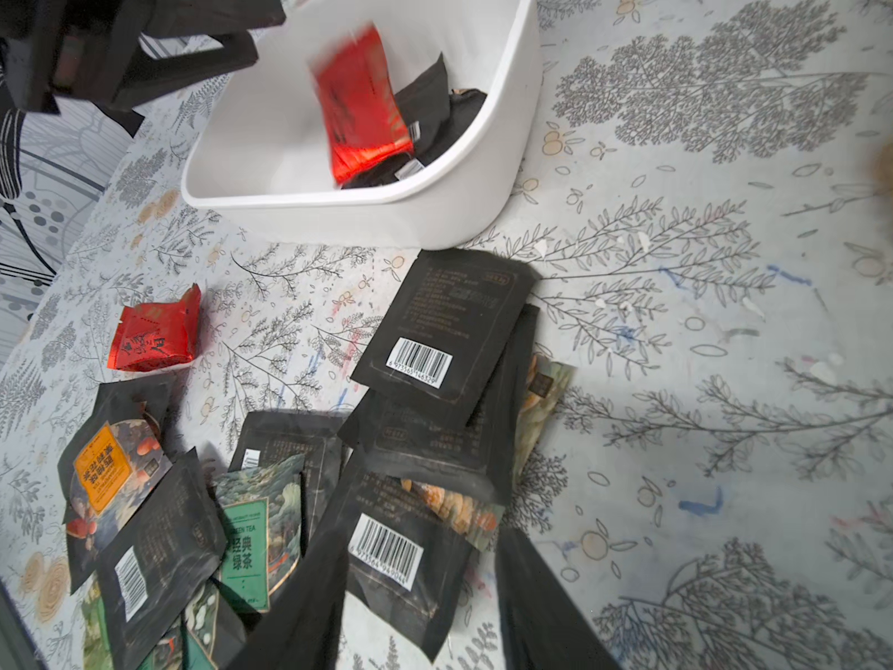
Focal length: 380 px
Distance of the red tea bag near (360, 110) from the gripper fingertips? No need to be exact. It measures 0.26 meters.
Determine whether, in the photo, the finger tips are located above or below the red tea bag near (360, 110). In the photo, the finger tips are below the red tea bag near (360, 110).
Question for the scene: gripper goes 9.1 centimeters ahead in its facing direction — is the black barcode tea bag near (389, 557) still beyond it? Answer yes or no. no
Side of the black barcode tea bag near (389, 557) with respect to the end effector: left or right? Left.
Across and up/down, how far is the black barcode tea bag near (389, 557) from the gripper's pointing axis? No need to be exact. You'd move 0.01 meters left and 0.07 meters down.
